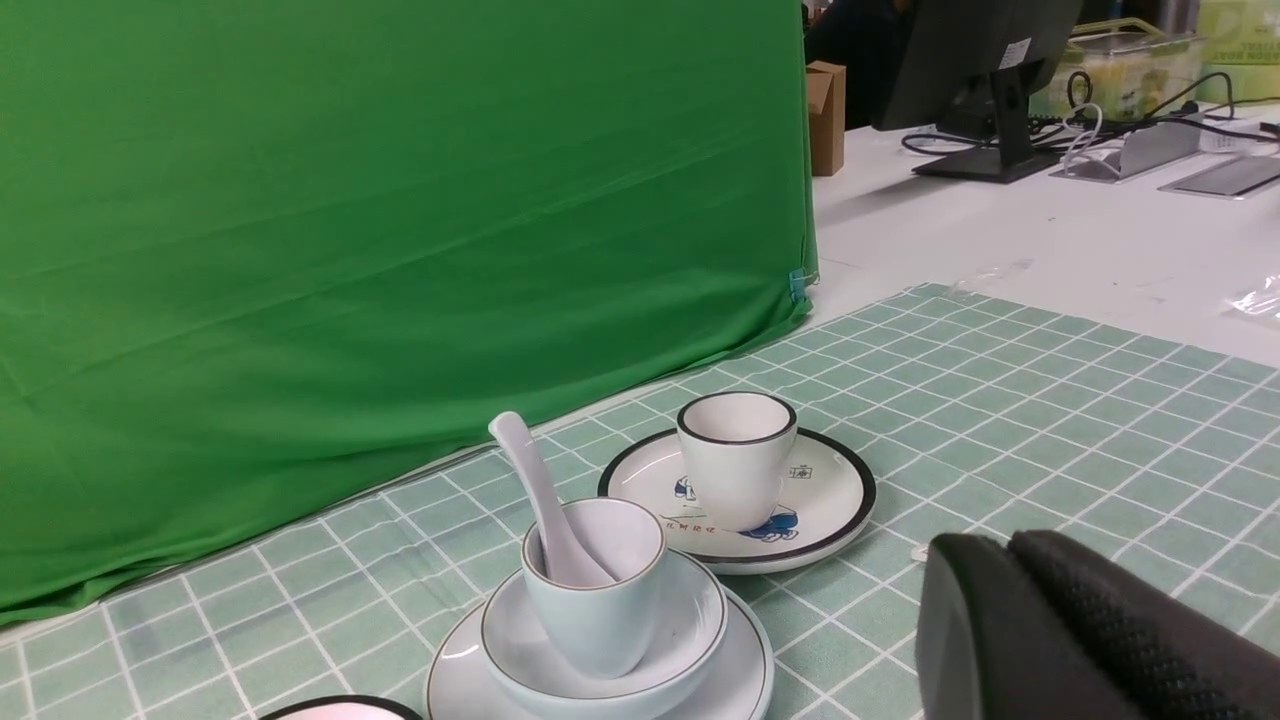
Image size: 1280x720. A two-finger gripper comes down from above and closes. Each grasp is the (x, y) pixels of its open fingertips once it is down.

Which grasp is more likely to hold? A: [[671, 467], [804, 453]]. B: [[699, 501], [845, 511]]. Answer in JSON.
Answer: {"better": "A", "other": "misses"}

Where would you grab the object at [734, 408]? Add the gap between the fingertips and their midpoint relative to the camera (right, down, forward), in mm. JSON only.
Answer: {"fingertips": [[669, 457], [806, 456]], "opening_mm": 90, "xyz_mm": [62, 57, 597]}

